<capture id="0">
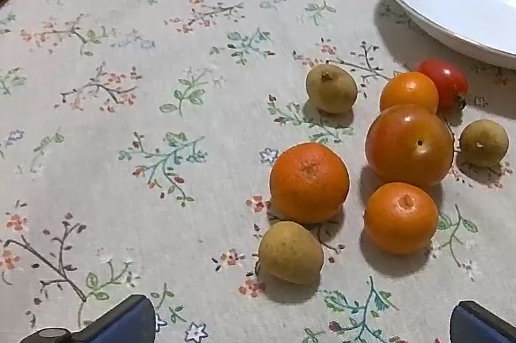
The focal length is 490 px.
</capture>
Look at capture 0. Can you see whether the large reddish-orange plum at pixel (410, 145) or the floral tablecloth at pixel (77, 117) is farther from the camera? The floral tablecloth.
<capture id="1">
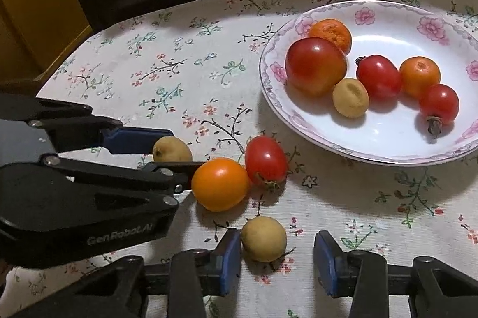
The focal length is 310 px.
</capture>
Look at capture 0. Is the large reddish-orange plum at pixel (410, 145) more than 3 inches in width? No.
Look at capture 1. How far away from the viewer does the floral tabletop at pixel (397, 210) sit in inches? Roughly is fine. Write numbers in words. Seven inches.
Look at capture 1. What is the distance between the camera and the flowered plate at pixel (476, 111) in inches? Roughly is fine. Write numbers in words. Seven inches.
